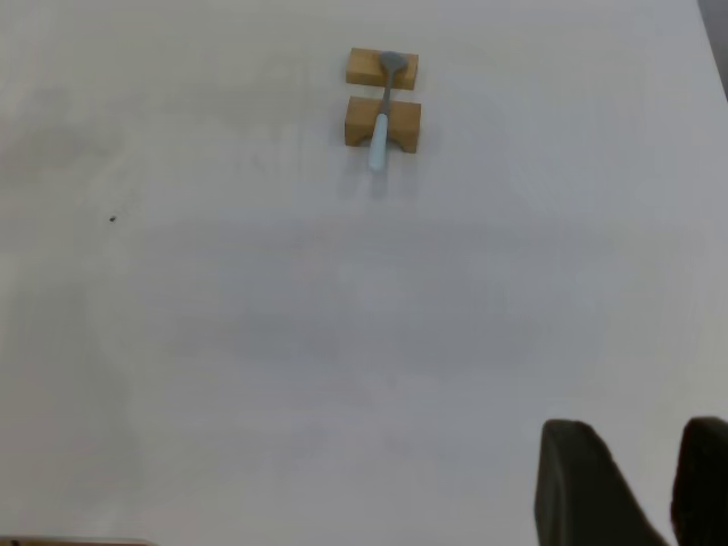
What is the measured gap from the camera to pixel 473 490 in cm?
45.4

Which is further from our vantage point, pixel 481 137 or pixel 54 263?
pixel 481 137

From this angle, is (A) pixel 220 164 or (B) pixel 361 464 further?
(A) pixel 220 164

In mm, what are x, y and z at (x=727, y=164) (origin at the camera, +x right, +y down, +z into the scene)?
(309, -97, 585)

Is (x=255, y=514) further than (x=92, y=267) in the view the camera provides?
No

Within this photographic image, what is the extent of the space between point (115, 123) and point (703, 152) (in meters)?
0.50

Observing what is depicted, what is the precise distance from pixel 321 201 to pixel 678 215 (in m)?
0.29

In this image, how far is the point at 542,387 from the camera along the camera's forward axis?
19.22 inches

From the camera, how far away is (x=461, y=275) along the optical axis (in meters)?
0.53

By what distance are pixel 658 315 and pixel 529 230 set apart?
0.11m

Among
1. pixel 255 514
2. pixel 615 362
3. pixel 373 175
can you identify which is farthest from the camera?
pixel 373 175

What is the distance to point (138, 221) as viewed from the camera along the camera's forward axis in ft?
1.81

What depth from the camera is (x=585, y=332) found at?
0.51 metres

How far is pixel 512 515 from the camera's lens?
447 mm

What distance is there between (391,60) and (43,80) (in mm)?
311

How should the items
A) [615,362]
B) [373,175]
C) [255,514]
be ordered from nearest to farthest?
[255,514] → [615,362] → [373,175]

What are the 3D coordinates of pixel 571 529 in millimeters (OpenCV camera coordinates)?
(27, 31, 87)

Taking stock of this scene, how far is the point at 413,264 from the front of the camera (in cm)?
53.6

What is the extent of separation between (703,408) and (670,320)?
6.8 cm

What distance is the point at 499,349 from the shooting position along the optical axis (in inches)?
19.76

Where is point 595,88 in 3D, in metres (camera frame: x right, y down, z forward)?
(0.212, -0.172, 0.625)

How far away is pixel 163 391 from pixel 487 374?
22.8 centimetres

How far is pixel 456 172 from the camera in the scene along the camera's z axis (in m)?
0.58
